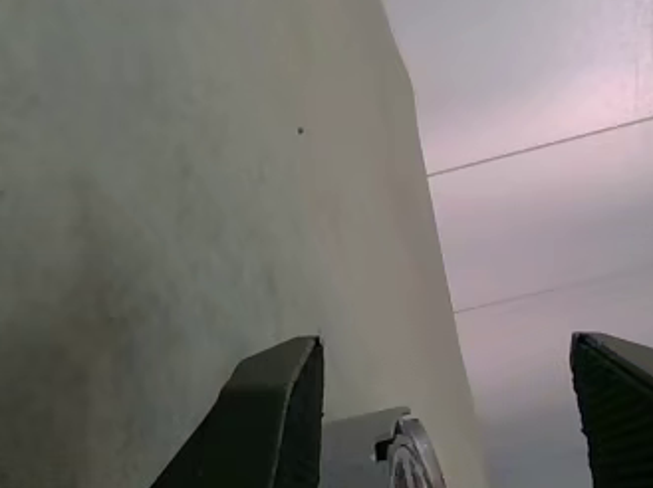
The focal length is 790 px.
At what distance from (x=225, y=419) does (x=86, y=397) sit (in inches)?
1.96

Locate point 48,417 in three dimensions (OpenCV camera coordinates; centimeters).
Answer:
(-3.9, 2.5, 11.0)

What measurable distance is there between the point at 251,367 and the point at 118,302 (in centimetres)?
5.1

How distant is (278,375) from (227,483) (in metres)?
0.022

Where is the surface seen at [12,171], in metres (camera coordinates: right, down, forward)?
(-0.047, -0.011, 0.119)

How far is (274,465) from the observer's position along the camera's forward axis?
0.071 m

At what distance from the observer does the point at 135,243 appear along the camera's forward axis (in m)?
0.153

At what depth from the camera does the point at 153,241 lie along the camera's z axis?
0.161m

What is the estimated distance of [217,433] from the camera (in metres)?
0.077

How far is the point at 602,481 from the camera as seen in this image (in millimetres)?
92

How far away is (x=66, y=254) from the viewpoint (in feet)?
0.418

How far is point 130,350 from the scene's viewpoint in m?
0.139

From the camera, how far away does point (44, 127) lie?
13.2 centimetres

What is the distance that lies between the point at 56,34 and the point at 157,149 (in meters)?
0.038

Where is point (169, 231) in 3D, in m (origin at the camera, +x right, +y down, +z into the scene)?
(-0.033, -0.002, 0.169)

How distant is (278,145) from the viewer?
27.9cm

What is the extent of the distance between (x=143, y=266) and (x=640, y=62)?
0.837 m

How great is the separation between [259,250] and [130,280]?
8.2 cm
